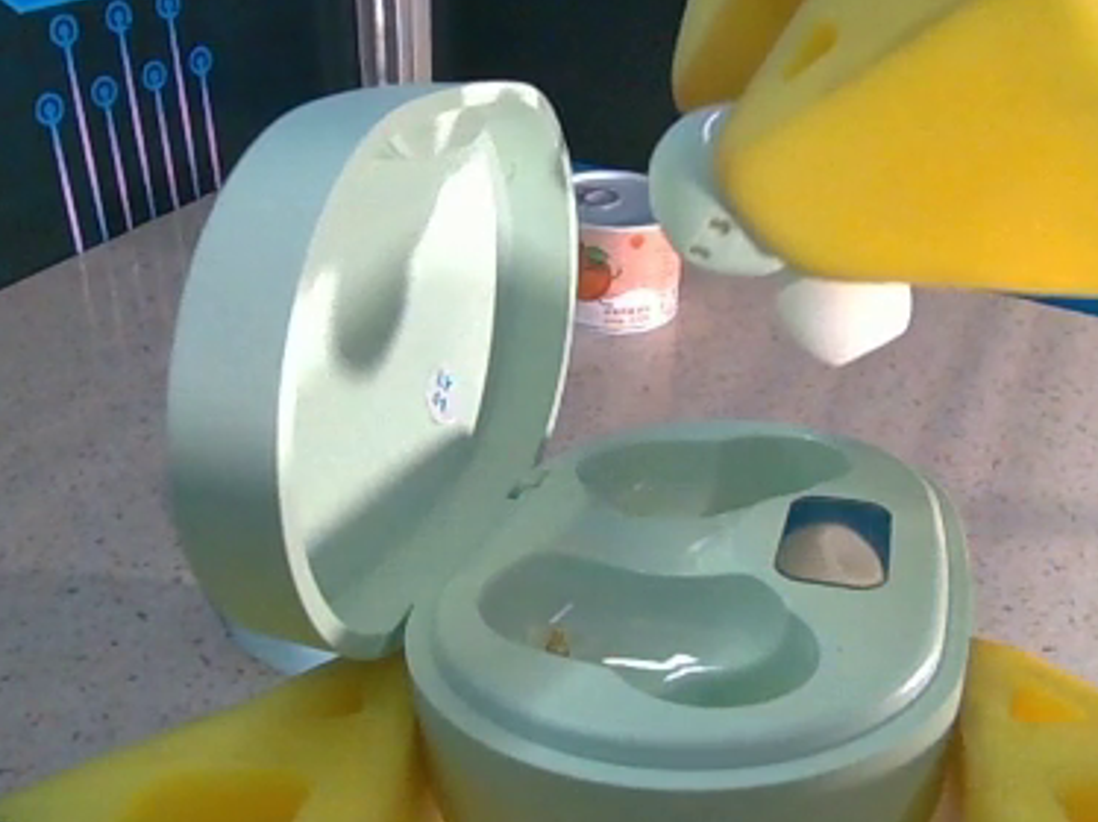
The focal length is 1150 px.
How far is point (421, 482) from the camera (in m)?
0.101
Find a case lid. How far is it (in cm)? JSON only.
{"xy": [368, 356], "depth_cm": 9.3}
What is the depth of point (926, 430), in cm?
54.5
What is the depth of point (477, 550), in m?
0.087
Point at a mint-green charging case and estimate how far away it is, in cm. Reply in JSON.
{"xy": [688, 638], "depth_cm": 7.9}
